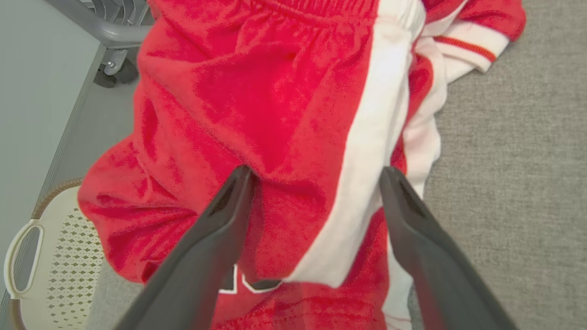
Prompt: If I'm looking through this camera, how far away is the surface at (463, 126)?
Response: 13.0 centimeters.

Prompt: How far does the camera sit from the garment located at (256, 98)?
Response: 11.2 centimeters.

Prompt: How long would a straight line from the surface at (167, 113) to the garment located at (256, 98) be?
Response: 3.8 centimeters.

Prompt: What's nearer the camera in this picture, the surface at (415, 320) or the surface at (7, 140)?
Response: The surface at (415, 320).

